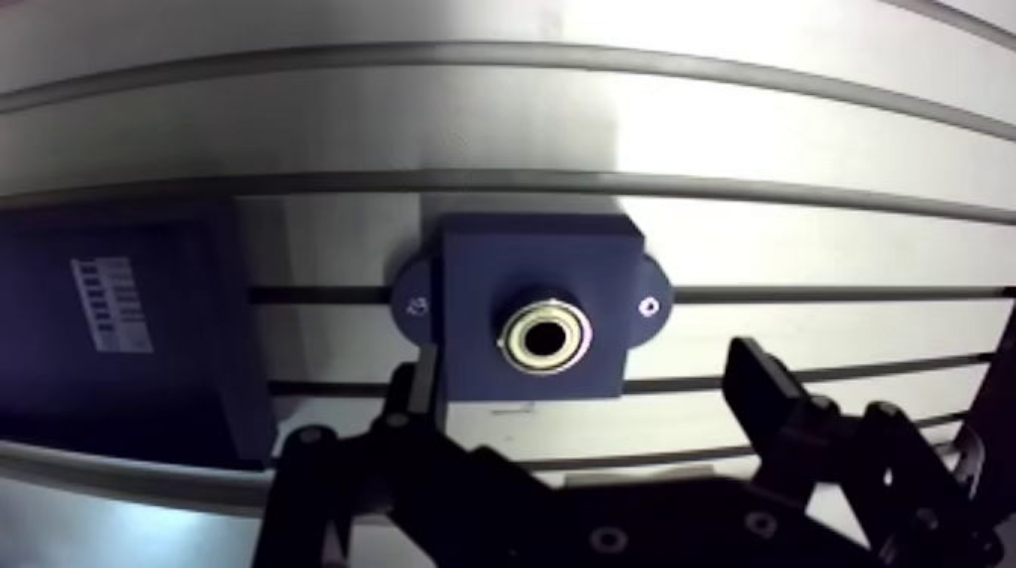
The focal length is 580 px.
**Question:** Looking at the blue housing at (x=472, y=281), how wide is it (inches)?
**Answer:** The blue housing at (x=472, y=281): about 3.1 in.

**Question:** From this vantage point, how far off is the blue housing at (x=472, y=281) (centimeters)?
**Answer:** About 21.6 cm.

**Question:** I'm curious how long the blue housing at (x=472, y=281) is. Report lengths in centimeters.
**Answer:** Estimated 11.9 cm.

